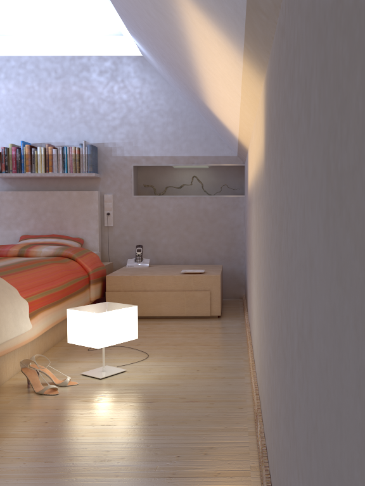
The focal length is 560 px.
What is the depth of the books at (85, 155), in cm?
497.4
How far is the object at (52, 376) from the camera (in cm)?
263.0
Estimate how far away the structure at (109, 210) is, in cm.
510.5
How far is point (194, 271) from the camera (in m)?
4.37
